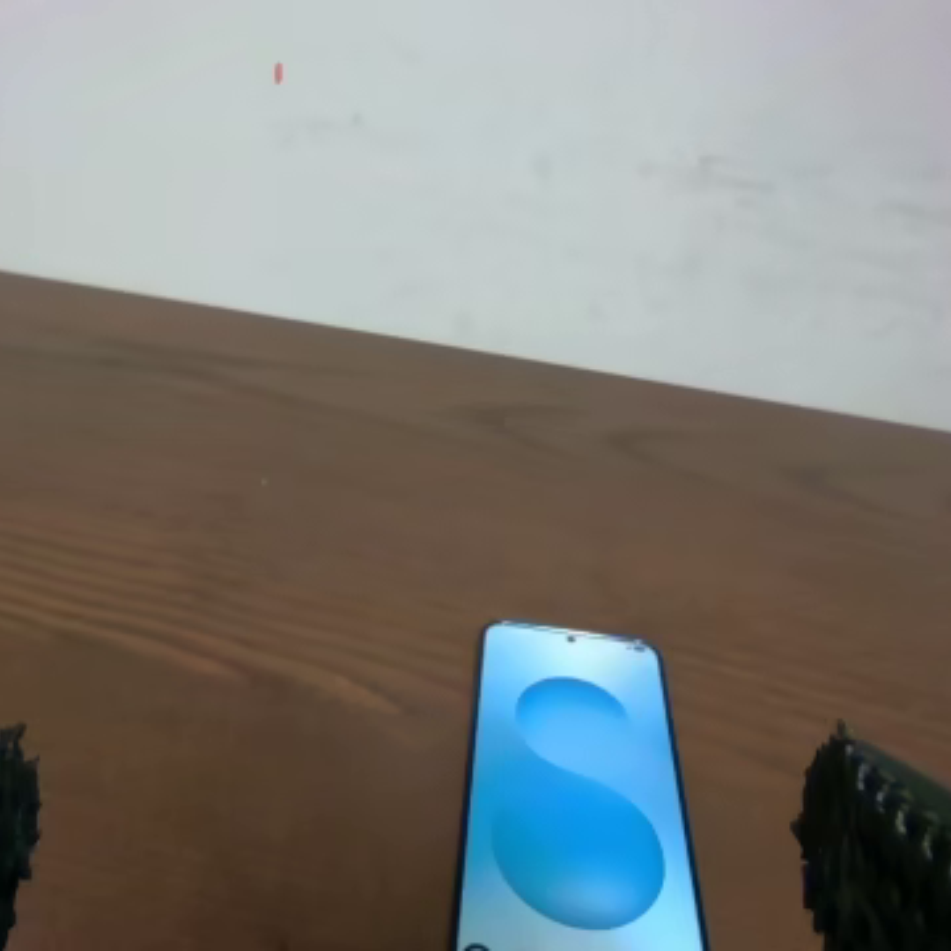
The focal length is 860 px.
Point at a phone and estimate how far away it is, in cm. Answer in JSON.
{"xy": [574, 873], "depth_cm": 26.4}
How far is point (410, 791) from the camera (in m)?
0.294
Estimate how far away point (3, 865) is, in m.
0.089
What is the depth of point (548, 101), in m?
0.533
